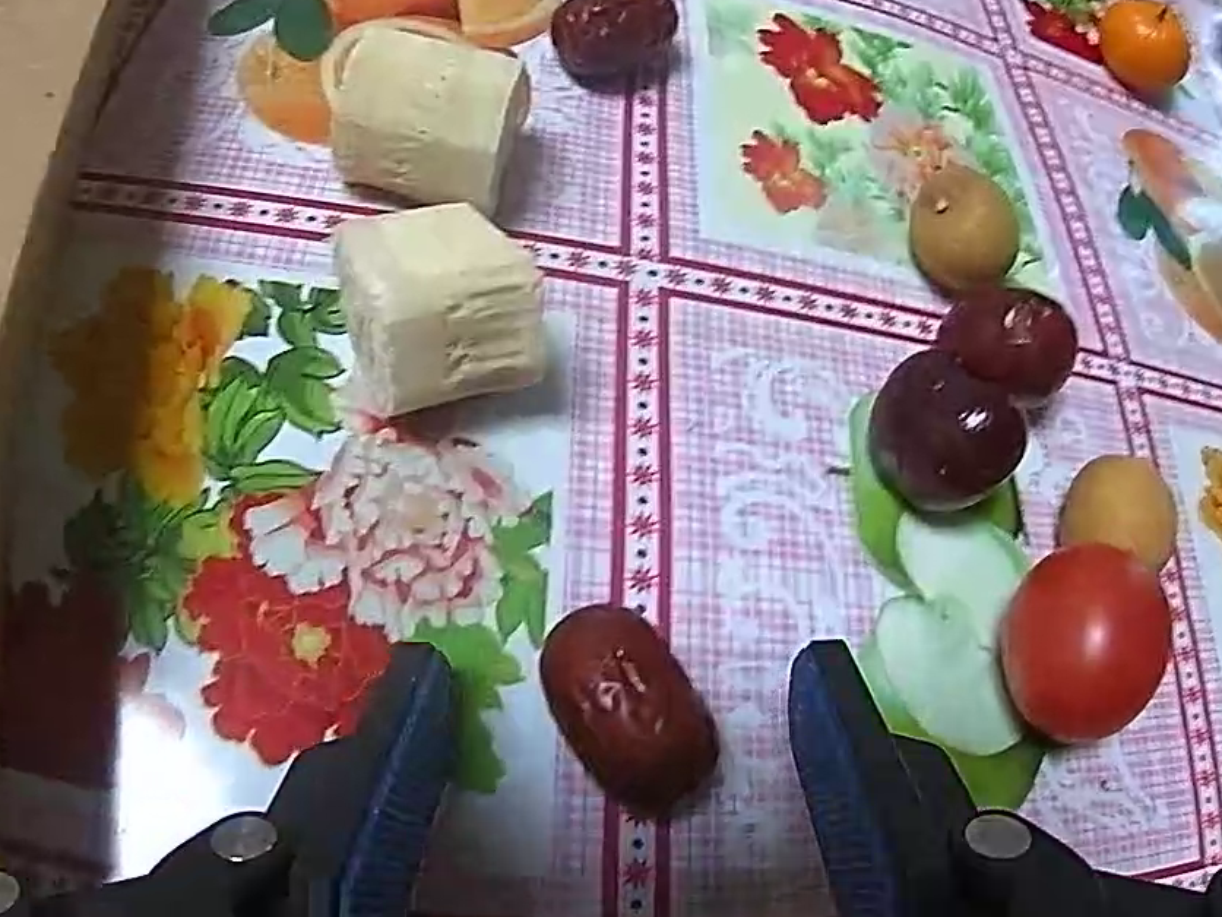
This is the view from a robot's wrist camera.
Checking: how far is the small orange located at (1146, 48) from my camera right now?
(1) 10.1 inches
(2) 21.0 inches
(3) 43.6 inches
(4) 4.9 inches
1
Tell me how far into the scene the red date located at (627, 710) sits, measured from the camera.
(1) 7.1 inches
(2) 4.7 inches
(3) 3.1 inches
2
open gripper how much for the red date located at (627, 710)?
0.8 inches
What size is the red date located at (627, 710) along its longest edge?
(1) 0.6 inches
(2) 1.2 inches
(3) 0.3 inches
2
